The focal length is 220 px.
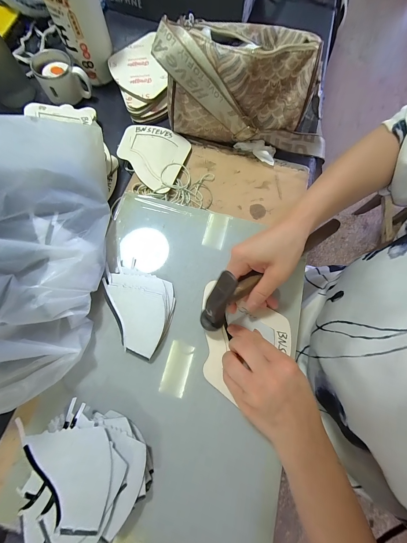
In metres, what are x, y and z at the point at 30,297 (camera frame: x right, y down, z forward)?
(-0.174, 0.026, 0.221)

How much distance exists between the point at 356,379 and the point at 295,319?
95 mm

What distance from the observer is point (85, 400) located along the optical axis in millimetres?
253

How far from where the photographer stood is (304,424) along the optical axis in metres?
0.21

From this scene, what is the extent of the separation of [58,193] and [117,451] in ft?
0.92

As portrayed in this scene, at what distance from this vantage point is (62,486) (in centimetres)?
20.2

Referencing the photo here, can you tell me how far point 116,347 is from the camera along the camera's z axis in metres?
0.27

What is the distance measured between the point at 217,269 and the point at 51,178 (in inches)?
8.65

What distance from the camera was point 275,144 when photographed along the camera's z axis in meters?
0.39

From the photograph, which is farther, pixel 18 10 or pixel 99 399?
pixel 18 10

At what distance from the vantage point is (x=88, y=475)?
208 millimetres

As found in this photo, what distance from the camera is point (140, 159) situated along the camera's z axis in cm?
36.8

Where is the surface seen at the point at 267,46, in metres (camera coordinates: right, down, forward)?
(0.095, -0.335, 0.328)

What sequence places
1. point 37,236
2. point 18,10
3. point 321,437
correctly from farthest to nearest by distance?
point 18,10 → point 37,236 → point 321,437

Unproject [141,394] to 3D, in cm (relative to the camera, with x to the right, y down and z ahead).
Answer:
(-7.3, 14.6, 26.0)

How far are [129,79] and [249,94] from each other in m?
0.23

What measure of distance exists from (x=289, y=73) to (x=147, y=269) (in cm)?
33.9

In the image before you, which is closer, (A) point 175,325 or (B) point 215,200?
(A) point 175,325

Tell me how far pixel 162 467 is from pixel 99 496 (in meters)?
0.06

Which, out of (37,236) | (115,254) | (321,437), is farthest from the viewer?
(115,254)

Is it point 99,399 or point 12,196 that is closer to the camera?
point 12,196

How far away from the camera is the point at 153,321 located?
265mm

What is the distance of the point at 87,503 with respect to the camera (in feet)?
0.66
